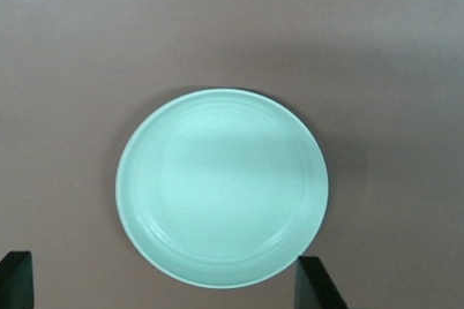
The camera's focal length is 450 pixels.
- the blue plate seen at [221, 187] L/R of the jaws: right
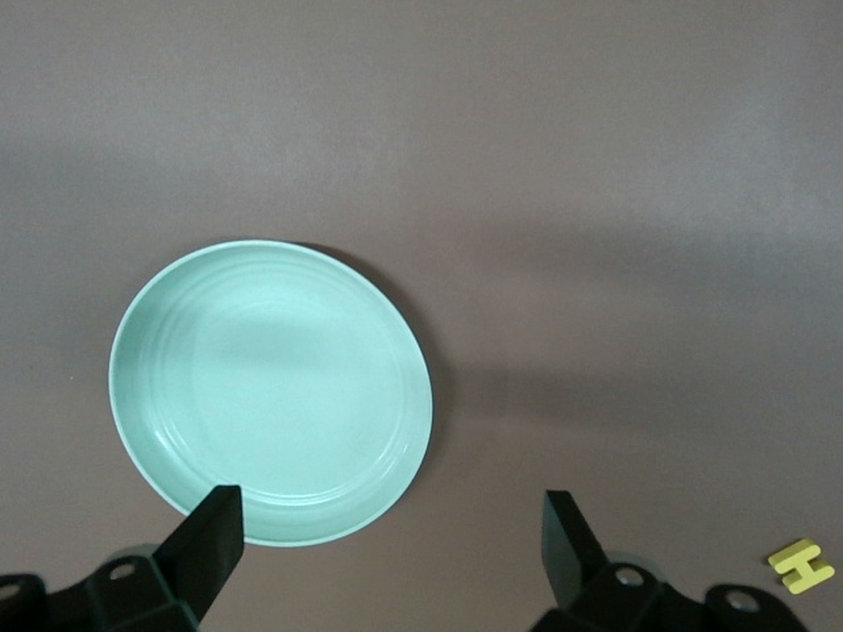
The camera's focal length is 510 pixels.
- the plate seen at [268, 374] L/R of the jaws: left
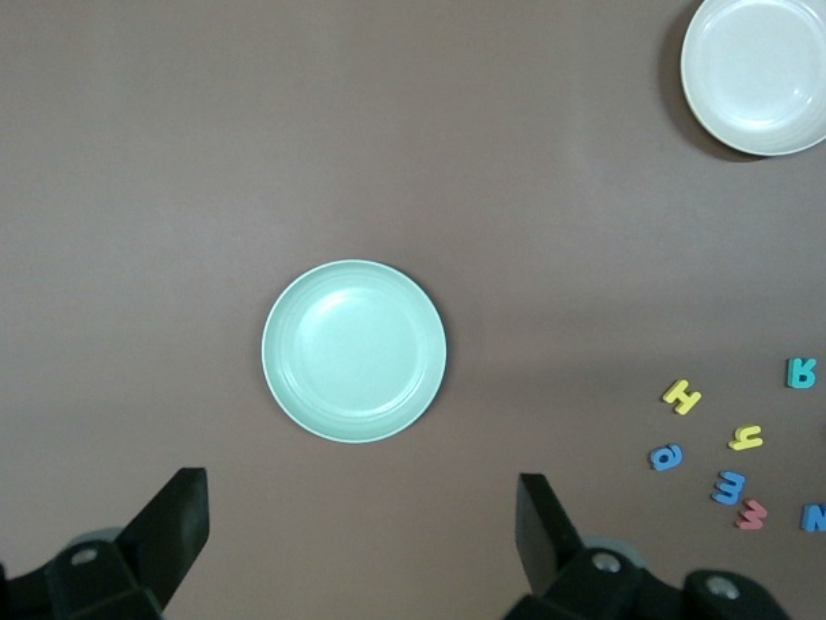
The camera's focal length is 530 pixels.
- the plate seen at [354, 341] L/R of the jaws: left
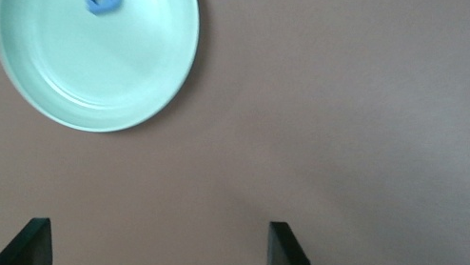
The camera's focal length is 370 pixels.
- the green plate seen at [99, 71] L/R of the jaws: left
